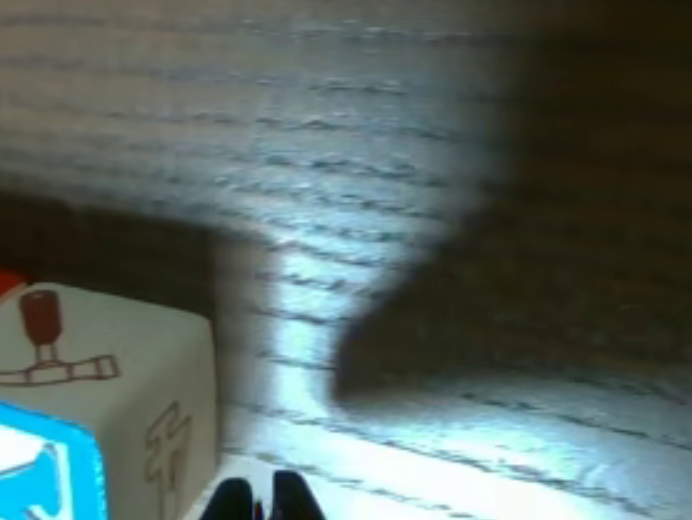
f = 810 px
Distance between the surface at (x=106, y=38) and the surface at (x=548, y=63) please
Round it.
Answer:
5 cm
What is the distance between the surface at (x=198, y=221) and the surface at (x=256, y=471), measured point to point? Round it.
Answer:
4 cm
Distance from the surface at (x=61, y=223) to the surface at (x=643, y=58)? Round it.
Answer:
8 cm
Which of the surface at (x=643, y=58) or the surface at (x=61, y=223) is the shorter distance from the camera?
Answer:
the surface at (x=643, y=58)
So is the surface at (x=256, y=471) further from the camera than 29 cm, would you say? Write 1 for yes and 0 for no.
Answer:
0
